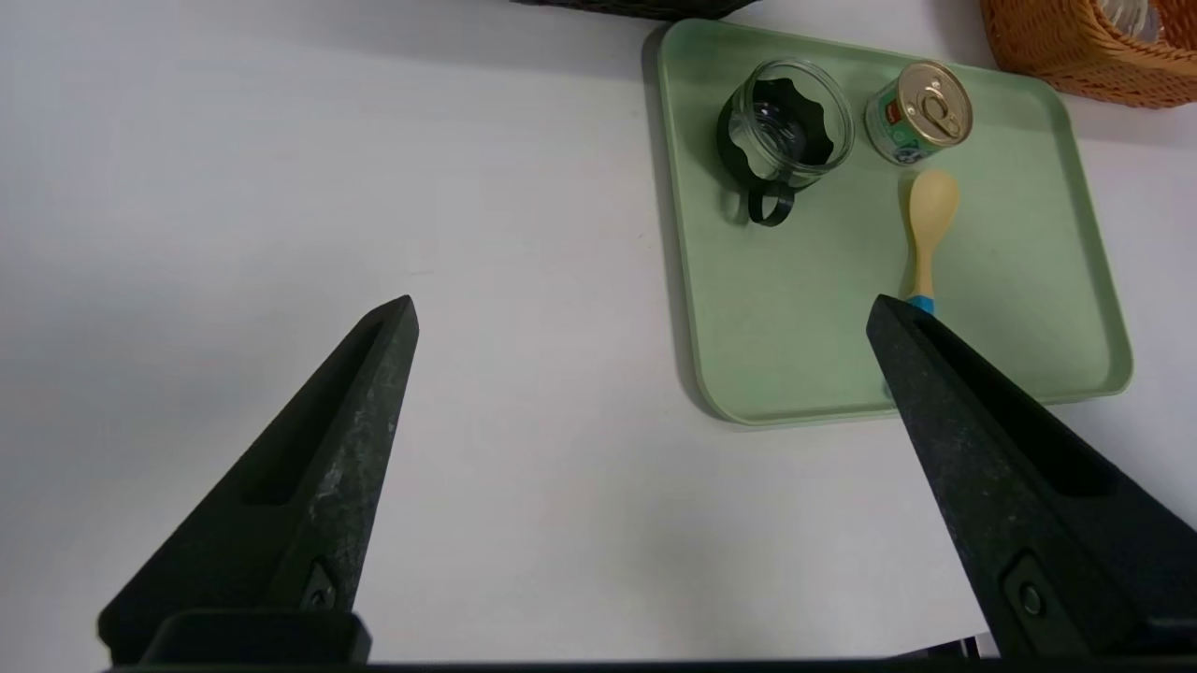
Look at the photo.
[request] With col = int(2 * x / width), which index would the cup get, column 0 or column 1?
[reply] Column 1.
[request] The cup lands on which side, left or right, if the image is flipped top-to-bottom?
[reply] Right.
[request] Compared with the left side of the image, does the right side show less or more of the basket at (1058, 43)?
[reply] More.
